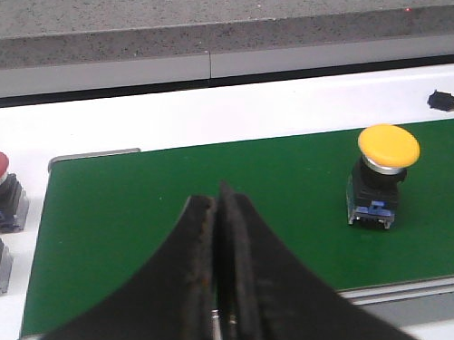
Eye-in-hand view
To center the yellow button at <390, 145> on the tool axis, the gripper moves 4.9 inches to the right and 2.1 inches down.
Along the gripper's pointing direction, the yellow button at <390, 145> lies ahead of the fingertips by 7.4 inches.
